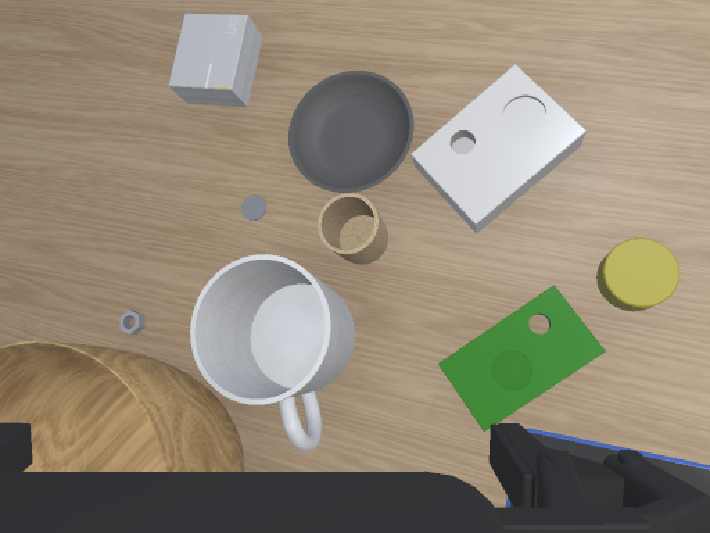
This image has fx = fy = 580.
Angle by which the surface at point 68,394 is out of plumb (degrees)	14 degrees
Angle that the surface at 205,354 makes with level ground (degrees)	86 degrees
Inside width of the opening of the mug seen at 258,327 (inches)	3 in
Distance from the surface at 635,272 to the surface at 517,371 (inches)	4 in
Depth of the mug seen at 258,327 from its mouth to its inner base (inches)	3 in
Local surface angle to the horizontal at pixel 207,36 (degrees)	0 degrees
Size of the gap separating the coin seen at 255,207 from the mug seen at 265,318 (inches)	2 in
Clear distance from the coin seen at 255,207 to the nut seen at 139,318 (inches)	4 in
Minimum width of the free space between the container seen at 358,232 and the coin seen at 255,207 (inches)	2 in
